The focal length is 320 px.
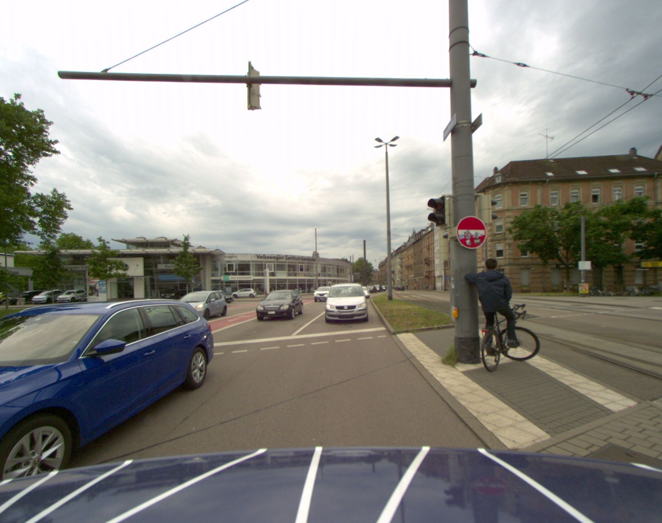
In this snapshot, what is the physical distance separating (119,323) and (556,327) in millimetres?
13043

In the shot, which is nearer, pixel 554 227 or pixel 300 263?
pixel 554 227

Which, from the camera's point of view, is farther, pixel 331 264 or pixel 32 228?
pixel 331 264

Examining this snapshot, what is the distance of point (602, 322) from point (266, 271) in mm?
45877

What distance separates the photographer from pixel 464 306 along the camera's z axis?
2163 cm

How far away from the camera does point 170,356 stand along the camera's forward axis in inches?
162

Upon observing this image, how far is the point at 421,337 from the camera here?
30.2 ft

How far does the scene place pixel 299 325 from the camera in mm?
13220

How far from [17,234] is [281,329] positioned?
24.0 meters

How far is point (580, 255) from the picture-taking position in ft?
120

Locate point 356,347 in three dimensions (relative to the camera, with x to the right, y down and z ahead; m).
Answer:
(0.64, 2.27, 8.21)

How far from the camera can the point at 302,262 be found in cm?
6058

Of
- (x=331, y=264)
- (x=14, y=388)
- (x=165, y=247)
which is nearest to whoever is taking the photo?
(x=14, y=388)

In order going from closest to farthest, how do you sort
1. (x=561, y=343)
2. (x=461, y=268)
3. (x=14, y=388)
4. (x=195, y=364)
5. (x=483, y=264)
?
1. (x=14, y=388)
2. (x=195, y=364)
3. (x=561, y=343)
4. (x=483, y=264)
5. (x=461, y=268)

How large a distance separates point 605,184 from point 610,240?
759 centimetres

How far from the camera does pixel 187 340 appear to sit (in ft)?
15.4

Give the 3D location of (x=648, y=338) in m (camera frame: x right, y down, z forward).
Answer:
(8.80, 2.16, 8.99)

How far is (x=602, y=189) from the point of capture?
45045 millimetres

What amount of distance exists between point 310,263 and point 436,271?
30726mm

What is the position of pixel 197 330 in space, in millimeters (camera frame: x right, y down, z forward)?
(-2307, 1187, 5281)

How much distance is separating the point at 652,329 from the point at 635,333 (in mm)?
1745

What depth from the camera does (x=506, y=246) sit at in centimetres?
4538

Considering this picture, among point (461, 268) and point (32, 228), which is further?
point (461, 268)
